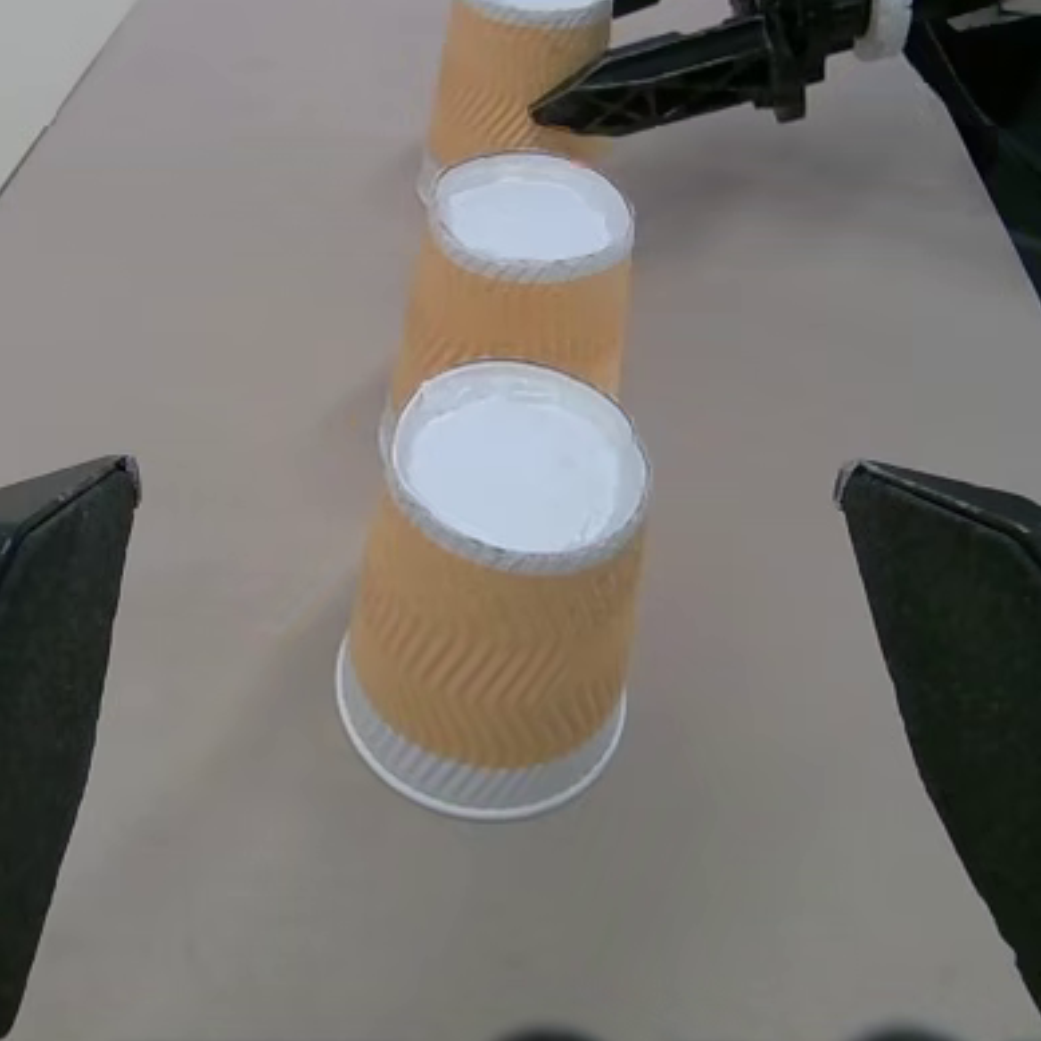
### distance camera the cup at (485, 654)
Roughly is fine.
~20 centimetres

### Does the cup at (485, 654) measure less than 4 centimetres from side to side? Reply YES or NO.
NO

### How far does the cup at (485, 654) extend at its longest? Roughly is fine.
~10 centimetres

